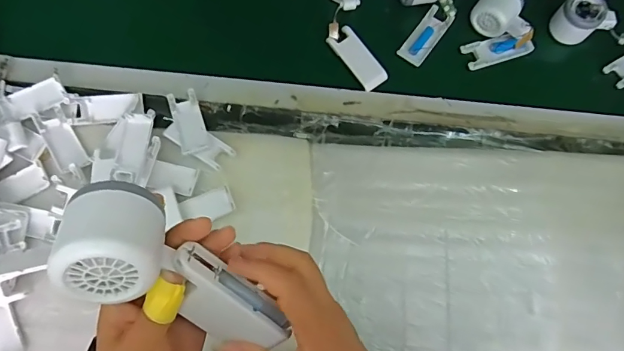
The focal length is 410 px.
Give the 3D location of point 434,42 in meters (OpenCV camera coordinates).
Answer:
(0.186, -0.201, 0.633)

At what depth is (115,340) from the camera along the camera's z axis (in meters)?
0.265

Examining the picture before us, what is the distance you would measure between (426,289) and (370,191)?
149 mm

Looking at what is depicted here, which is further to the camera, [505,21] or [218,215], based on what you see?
[505,21]

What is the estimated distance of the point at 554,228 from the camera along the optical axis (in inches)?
21.59

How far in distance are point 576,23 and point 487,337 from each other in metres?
0.458

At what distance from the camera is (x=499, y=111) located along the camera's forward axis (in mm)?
600

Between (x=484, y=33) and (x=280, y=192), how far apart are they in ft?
1.290

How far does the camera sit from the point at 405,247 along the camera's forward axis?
0.559m

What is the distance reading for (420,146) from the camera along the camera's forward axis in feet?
1.936

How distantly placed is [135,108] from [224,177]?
6.49 inches

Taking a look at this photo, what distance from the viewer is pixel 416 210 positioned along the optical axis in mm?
566

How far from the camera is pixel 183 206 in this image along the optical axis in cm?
55.0

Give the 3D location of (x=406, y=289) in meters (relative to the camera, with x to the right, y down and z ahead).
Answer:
(0.125, 0.151, 0.548)

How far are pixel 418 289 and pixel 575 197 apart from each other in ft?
0.796

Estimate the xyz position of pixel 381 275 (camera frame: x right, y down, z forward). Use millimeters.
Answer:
(92, 134, 550)

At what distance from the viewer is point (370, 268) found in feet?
1.807

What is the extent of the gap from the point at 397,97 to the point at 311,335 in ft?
1.404

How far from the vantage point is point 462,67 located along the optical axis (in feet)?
2.044

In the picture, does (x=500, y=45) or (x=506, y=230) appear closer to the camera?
(x=506, y=230)

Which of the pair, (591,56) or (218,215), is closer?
(218,215)
